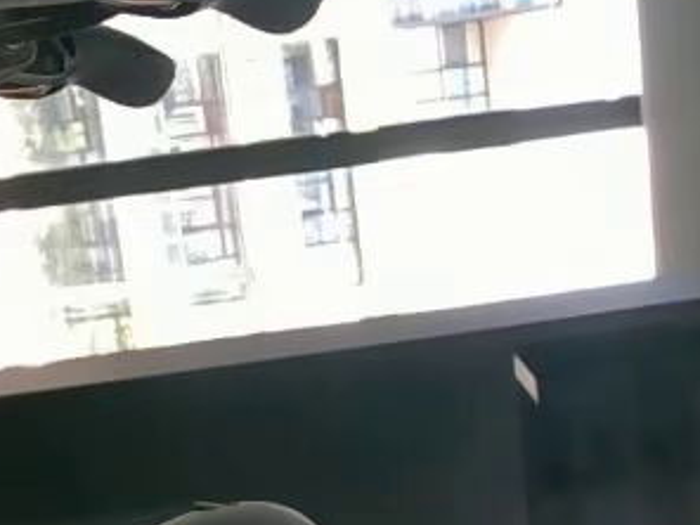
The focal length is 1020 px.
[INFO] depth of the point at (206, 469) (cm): 34.1
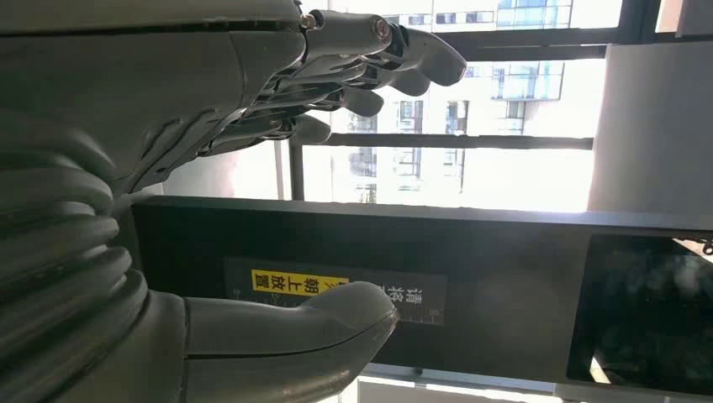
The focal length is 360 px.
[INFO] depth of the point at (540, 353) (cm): 28.5
